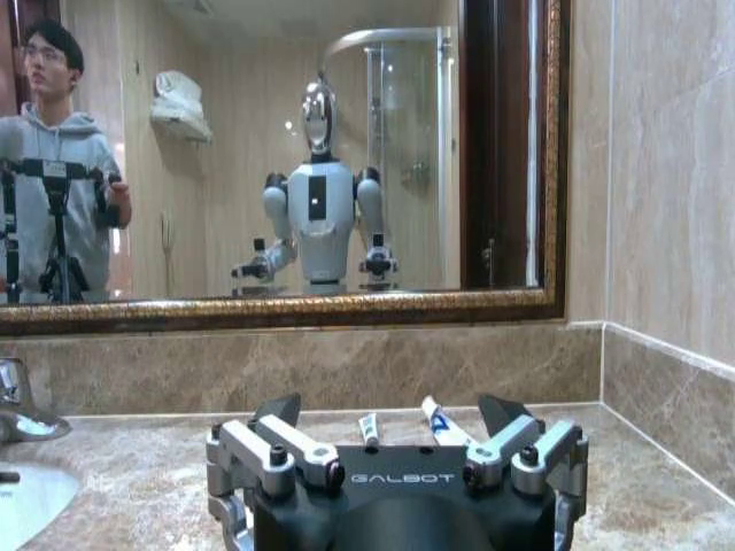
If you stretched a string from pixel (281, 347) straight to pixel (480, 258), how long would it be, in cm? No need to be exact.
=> It's about 136 centimeters.
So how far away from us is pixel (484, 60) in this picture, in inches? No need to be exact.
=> It's 71 inches away.
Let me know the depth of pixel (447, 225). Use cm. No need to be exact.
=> Its depth is about 255 centimeters.
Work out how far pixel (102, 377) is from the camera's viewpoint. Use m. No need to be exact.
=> Somewhere near 0.76 meters.
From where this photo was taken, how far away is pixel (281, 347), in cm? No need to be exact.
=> Looks like 75 centimeters.
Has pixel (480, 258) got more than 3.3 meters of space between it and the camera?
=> No.
